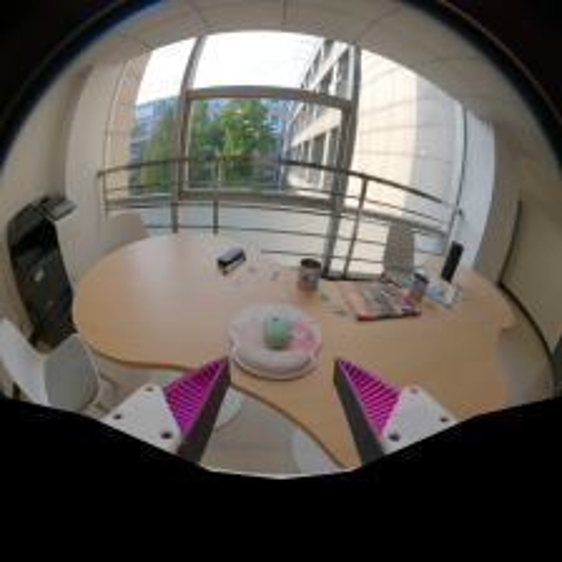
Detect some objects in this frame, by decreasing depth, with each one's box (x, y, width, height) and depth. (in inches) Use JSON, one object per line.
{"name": "white chair", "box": [384, 223, 30, 63], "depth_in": 64.7}
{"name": "white chair", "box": [100, 213, 48, 43], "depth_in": 45.1}
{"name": "black cylindrical bottle", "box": [442, 241, 22, 40], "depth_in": 34.5}
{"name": "white chair", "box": [291, 427, 50, 47], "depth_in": 30.8}
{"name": "red magazine", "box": [336, 281, 86, 40], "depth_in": 26.8}
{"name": "patterned mug", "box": [296, 258, 25, 33], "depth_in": 26.6}

